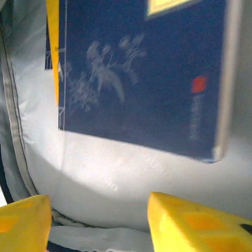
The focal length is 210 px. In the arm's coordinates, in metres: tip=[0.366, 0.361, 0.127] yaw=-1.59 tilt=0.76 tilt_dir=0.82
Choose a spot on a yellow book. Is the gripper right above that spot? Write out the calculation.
Yellow book: at (53, 42)
Spot straight below the gripper: (156, 174)
Offset right in the image ~ -0.082 m
Offset up in the image ~ 0.112 m
Image right, in the arm's axes = (cos(yaw), sin(yaw)) = (cos(-1.59), sin(-1.59)) = (-0.019, -1.000)
Image up, in the arm's axes = (-sin(yaw), cos(yaw)) = (1.000, -0.019)
Move = offset right * image right + offset up * image up = -0.082 * (-0.019, -1.000) + 0.112 * (1.000, -0.019) = (0.114, 0.080) m
Goal = tip + move = (0.366, 0.361) + (0.114, 0.080) = (0.480, 0.441) m
Length of the move = sqrt(0.114**2 + 0.080**2) = 0.139 m
Lined up (within 0.02 m)? 0.139 >= 0.02, so no
